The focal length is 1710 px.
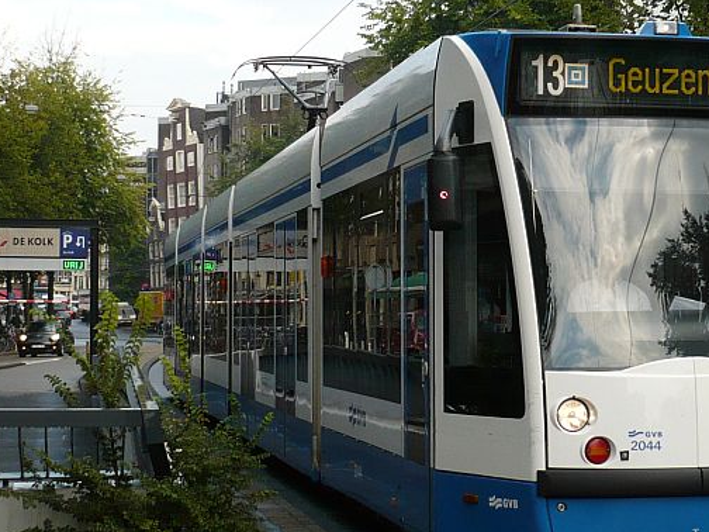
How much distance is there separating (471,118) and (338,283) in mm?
3462

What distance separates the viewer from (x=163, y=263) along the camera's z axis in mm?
26493

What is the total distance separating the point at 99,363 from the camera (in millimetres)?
11813

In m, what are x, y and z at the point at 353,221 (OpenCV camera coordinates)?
(0.00, -0.30, 11.78)

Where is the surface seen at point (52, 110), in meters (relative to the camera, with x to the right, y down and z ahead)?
(-12.15, -6.31, 70.66)

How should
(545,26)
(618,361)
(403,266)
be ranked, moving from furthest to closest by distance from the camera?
(545,26) > (403,266) > (618,361)

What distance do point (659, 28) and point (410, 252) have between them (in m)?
1.93

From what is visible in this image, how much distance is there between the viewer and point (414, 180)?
10063 mm

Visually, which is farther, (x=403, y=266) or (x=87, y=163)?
(x=87, y=163)

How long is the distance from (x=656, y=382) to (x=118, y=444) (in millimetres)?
3385

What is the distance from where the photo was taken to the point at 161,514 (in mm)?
9755

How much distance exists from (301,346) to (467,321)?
4748mm

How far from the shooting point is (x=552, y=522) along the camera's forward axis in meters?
8.37

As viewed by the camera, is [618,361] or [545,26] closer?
[618,361]

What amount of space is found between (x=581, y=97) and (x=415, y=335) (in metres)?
1.76

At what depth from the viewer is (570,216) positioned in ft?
28.3

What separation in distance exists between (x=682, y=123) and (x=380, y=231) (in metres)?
2.59

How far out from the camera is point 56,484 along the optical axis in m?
9.88

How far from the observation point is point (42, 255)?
27.5m

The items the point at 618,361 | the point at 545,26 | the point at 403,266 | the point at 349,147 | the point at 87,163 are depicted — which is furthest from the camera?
the point at 87,163

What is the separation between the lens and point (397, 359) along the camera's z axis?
10138mm

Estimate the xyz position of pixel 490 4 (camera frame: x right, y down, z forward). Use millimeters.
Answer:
(3310, -6380, 41634)

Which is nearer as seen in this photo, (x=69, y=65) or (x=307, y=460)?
(x=307, y=460)
